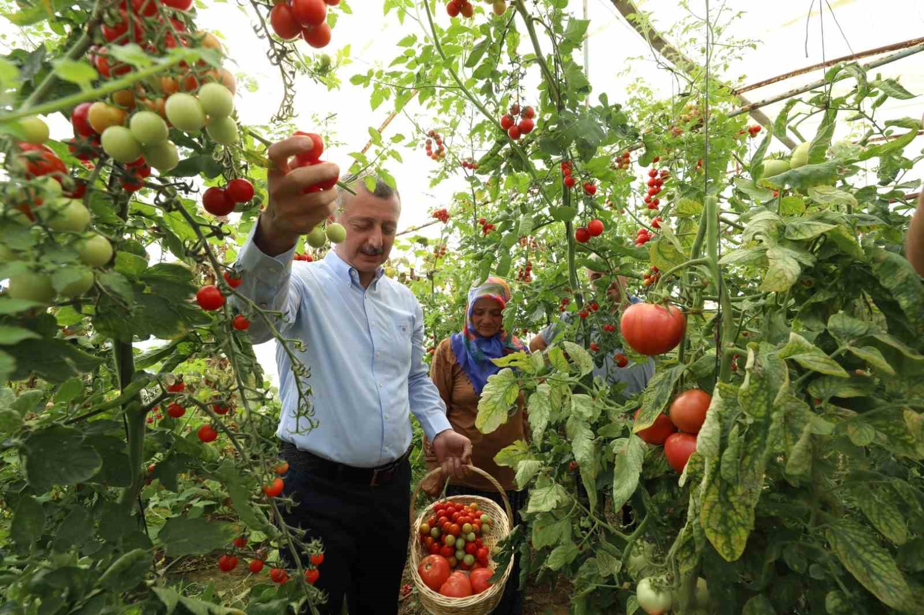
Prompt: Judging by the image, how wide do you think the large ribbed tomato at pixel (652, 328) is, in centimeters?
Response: 9.4 cm.

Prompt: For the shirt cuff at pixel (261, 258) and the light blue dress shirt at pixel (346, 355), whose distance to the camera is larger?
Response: The light blue dress shirt.

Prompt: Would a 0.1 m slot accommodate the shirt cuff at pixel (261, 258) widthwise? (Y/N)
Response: Y.

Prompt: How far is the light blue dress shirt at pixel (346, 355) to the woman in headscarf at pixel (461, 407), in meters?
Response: 0.821 m.

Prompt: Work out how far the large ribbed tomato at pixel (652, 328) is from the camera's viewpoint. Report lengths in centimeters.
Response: 85.5 cm.

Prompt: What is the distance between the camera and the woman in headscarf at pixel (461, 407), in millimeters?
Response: 2252 mm.

